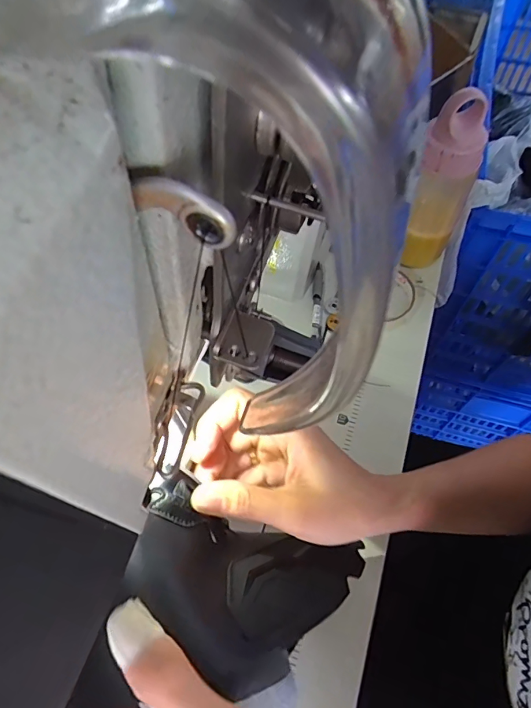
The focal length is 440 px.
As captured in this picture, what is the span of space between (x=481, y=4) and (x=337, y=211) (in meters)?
1.703

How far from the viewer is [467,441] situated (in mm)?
1079

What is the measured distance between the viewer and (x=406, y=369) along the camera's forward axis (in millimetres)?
499

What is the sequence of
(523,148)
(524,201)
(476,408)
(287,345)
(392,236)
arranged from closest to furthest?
(287,345), (392,236), (524,201), (523,148), (476,408)

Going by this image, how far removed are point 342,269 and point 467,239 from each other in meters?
0.170

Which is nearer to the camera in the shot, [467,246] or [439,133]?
[439,133]

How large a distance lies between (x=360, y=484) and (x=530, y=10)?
38.59 inches

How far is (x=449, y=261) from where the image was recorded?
1.864 ft

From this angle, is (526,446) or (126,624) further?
(526,446)

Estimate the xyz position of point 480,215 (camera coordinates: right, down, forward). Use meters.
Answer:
(0.258, -0.166, 0.533)

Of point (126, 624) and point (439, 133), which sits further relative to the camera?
point (439, 133)

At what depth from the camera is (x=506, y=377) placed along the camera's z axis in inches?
31.99

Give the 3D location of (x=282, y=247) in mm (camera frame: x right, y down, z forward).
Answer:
(18, -111, 464)

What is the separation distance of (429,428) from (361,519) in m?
0.903

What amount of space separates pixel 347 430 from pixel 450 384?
0.499 meters

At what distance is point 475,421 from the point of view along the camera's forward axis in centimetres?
100.0

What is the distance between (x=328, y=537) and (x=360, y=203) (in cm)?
34.5

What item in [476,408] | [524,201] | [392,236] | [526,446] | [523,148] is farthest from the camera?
[476,408]

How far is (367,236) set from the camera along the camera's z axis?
505mm

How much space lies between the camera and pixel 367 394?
18.68 inches

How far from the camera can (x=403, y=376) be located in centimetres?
49.5

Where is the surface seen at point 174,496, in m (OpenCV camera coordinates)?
(-0.051, 0.081, 0.251)

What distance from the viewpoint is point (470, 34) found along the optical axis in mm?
1707
